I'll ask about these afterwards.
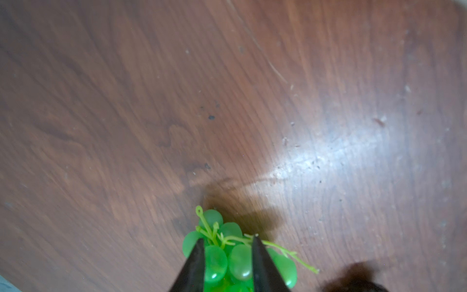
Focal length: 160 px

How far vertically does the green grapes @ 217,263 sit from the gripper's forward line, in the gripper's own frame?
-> 13 mm down
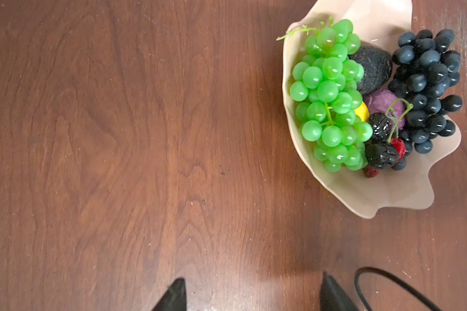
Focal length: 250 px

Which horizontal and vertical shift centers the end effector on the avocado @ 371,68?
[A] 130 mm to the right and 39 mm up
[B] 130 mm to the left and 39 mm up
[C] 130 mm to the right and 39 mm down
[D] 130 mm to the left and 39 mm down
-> A
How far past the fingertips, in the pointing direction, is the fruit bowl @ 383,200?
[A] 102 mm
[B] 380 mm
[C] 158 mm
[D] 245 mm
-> C
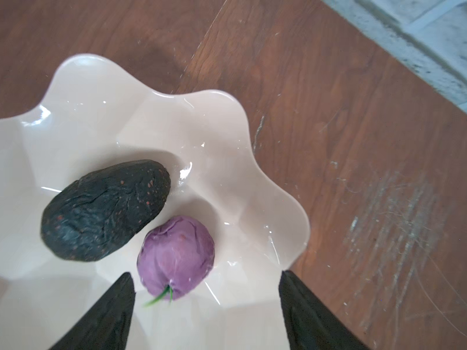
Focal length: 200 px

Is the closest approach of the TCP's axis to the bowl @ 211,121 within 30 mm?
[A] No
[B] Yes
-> A
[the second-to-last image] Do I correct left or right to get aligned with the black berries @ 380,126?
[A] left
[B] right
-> B
